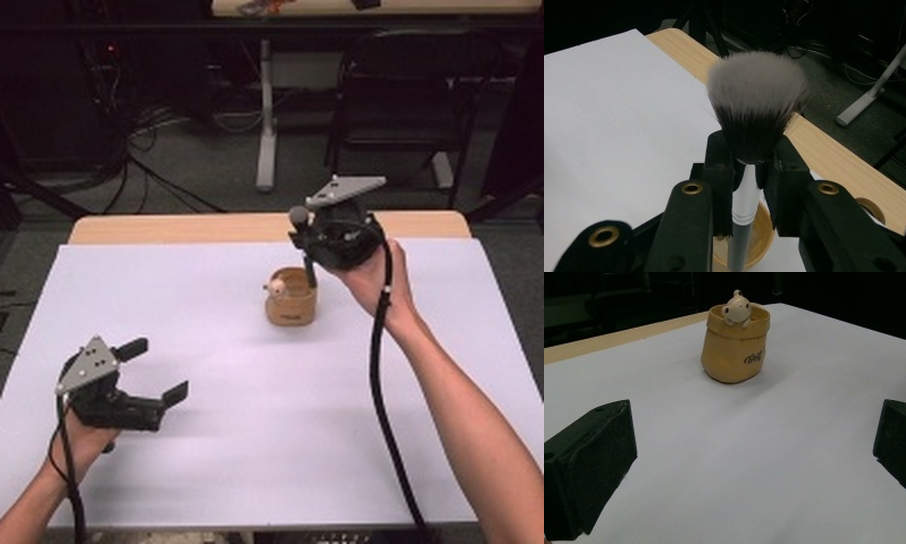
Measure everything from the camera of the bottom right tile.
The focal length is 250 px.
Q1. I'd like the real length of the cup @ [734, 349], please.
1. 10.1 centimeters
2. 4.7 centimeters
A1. 1. 10.1 centimeters

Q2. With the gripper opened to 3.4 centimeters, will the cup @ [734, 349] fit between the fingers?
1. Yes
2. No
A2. 2. No

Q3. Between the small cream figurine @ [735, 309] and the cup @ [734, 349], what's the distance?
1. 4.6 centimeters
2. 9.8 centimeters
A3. 1. 4.6 centimeters

